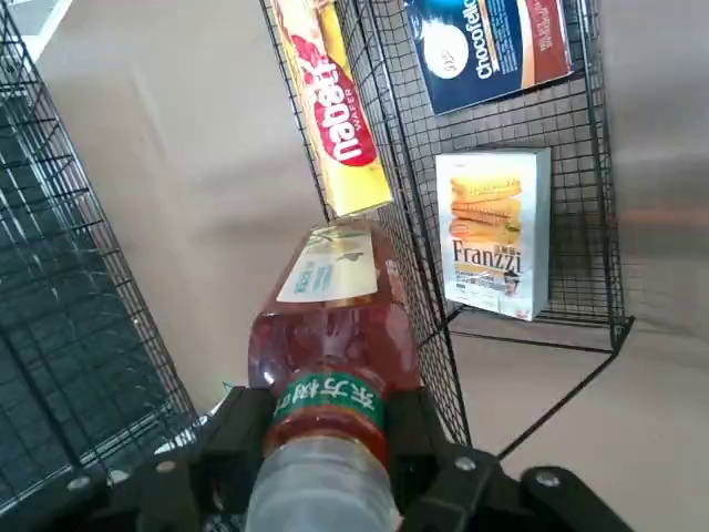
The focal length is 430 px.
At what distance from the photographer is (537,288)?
0.402 meters

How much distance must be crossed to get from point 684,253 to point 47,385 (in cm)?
169.8

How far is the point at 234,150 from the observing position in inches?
27.95

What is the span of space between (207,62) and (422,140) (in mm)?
414

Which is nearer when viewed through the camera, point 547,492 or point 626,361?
point 547,492

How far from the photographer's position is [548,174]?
1.238ft

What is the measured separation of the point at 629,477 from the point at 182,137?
0.858m

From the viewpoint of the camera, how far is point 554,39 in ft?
0.972

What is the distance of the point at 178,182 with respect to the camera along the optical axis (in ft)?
2.900

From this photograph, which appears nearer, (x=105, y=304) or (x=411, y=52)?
(x=411, y=52)

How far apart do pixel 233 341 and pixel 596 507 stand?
100.5 cm

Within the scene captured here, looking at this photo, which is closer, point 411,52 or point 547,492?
point 547,492

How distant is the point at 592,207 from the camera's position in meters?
0.380

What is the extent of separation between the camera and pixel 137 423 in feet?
5.184

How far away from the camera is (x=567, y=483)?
0.302ft

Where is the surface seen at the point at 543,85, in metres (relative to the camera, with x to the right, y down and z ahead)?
(0.158, -0.158, 0.363)

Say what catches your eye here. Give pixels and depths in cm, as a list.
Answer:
- white Franzzi box (496, 228): 39.5 cm
- Oriental Leaf beverage (332, 321): 15.0 cm

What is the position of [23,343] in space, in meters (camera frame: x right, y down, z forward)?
(-1.054, 0.229, 1.340)
